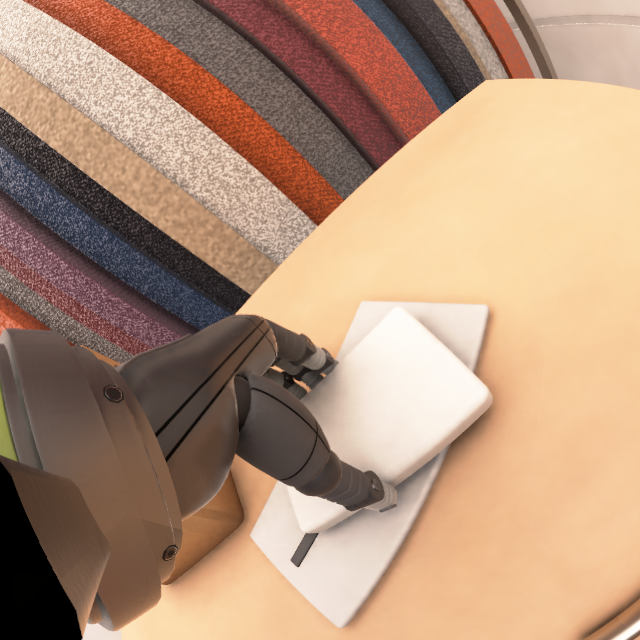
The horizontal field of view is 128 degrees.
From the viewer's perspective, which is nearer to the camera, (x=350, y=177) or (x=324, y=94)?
(x=324, y=94)

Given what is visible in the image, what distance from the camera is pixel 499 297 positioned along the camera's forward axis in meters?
0.14

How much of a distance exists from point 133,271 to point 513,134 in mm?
602

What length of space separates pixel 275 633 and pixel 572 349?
0.24 meters

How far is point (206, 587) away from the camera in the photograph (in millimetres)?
160

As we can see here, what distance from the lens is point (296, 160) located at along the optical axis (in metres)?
0.42

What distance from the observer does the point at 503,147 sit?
19.6 cm

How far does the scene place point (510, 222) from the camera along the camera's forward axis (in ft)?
0.53

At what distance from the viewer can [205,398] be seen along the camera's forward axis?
0.06 meters

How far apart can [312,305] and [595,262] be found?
0.761 feet

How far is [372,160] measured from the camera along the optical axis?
17.45 inches

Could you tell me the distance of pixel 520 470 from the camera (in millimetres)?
93

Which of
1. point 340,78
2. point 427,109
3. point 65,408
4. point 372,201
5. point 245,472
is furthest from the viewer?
point 427,109

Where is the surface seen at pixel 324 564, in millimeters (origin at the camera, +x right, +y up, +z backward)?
(2, -136, -119)

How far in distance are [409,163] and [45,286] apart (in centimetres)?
69.0

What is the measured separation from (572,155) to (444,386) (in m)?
0.22

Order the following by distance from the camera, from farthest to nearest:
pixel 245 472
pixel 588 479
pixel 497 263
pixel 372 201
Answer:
pixel 372 201 > pixel 245 472 > pixel 497 263 > pixel 588 479

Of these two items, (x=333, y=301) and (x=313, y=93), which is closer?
(x=333, y=301)

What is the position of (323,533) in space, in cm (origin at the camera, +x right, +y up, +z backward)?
(0.2, -12.1, -13.2)

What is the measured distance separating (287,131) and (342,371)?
0.41m

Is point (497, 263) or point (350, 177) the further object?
point (350, 177)

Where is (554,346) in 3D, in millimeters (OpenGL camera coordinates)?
(116, -13, -108)

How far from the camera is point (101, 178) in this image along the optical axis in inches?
11.47
